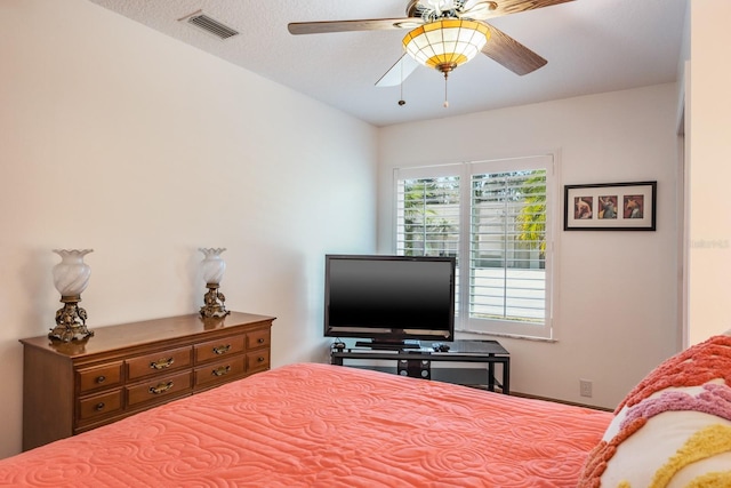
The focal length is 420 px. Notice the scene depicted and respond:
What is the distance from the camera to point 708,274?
191 centimetres

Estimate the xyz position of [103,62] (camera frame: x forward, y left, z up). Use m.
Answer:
(2.34, 1.45, 1.01)

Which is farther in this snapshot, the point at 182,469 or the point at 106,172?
the point at 106,172

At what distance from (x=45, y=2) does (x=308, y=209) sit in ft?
7.08

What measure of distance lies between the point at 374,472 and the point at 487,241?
3.16m

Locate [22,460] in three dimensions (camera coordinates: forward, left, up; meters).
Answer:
(1.12, 0.91, -0.57)

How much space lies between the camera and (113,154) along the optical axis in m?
2.39

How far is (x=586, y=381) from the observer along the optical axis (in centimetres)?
354

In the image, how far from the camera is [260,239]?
129 inches

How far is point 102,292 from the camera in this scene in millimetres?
2330

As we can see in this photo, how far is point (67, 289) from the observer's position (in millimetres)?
2018

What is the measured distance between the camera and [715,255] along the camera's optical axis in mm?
1895

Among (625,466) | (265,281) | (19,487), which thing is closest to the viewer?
(625,466)

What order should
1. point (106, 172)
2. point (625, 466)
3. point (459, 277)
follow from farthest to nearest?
1. point (459, 277)
2. point (106, 172)
3. point (625, 466)

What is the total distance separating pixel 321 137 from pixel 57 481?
3253 millimetres

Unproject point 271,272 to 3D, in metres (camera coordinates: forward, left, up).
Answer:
(3.38, 0.75, -0.23)

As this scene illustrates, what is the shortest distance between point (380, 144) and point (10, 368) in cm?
366

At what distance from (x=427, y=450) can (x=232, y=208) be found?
2347 millimetres

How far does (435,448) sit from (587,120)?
10.9 ft

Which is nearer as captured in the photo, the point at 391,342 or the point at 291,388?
the point at 291,388

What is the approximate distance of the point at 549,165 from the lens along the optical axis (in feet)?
12.3

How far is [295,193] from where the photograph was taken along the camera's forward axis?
358 cm

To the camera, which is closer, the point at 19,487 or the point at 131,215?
the point at 19,487
